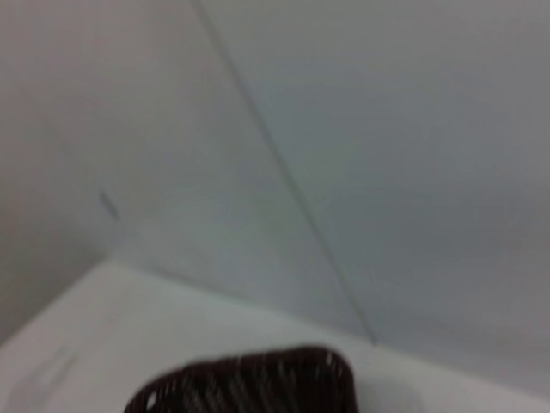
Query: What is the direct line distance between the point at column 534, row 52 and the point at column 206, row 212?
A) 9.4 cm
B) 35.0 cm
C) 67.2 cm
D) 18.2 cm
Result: B
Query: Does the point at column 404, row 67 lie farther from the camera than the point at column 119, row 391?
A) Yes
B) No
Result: B
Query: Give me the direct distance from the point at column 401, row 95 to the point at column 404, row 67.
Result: 1.7 cm.
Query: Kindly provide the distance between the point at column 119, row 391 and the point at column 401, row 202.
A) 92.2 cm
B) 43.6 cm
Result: B
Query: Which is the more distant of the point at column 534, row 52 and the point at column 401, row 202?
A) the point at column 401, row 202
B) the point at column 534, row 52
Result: A
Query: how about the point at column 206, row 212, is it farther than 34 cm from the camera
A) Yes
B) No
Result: A
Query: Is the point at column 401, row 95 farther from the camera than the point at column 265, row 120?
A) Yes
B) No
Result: B
